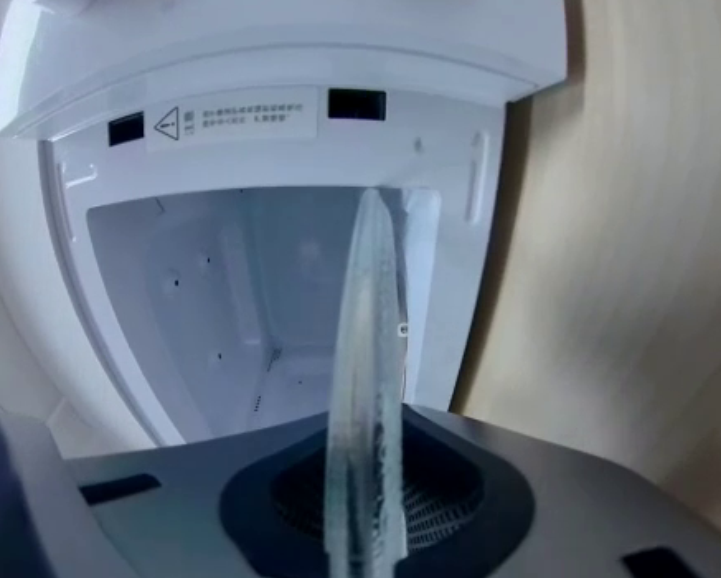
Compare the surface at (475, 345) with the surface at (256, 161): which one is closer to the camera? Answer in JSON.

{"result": "surface at (256, 161)"}

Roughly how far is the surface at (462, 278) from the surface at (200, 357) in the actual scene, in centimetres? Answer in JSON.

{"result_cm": 24.3}

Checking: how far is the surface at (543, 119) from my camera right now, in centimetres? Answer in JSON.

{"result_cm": 7.8}

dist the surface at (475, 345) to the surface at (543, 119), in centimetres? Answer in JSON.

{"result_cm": 13.5}

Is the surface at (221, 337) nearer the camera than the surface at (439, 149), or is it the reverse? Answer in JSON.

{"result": "surface at (439, 149)"}

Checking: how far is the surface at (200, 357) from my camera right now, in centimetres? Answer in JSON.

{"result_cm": 22.2}

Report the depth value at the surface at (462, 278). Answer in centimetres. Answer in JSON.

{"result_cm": 11.6}

